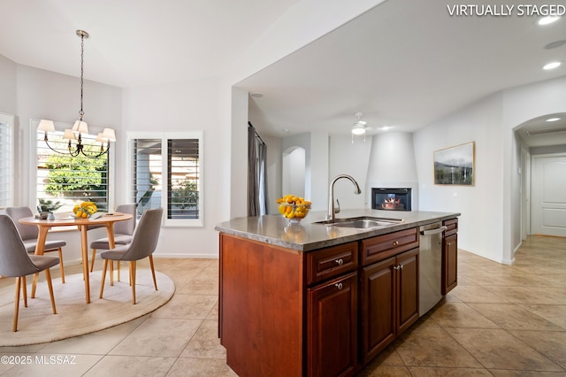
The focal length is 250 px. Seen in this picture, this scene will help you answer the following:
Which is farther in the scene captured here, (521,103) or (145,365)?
(521,103)

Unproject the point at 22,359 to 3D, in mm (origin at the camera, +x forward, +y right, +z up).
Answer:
(1734, -1780, -1170)

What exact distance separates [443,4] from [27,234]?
5035 millimetres

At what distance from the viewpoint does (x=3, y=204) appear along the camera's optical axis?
339 cm

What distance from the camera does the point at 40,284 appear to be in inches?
121

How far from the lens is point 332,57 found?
9.20ft

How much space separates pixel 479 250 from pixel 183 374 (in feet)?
16.5

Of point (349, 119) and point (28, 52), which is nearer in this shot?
point (28, 52)

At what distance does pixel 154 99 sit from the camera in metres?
4.29

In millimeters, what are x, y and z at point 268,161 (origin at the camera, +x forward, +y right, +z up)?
(7520, -432, 799)

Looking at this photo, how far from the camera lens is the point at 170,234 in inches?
166

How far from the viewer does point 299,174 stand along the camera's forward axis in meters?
9.35

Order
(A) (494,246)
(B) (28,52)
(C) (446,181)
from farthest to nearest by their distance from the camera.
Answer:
1. (C) (446,181)
2. (A) (494,246)
3. (B) (28,52)

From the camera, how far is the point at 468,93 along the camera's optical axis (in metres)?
4.05

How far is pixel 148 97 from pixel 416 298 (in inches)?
186

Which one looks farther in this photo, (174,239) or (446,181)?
(446,181)

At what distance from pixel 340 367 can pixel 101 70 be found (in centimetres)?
474

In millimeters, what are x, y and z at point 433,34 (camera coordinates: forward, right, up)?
(2451, 1457, 1482)

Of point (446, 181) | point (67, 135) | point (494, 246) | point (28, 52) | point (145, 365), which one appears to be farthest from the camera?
point (446, 181)

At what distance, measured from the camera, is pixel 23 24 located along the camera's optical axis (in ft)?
9.18

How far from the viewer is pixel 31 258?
2.24 meters

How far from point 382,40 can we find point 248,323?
272 cm

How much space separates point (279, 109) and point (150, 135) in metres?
2.29
